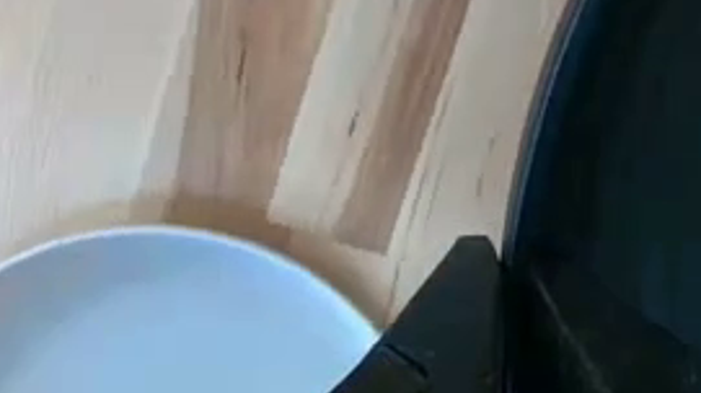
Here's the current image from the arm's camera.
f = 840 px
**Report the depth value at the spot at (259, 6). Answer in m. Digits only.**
0.284

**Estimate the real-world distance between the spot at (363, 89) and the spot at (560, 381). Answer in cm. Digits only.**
21.8

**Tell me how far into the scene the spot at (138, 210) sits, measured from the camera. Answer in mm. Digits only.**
299

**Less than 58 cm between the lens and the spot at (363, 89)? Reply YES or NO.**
YES

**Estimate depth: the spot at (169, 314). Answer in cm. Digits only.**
30.2

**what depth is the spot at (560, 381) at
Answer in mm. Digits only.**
81

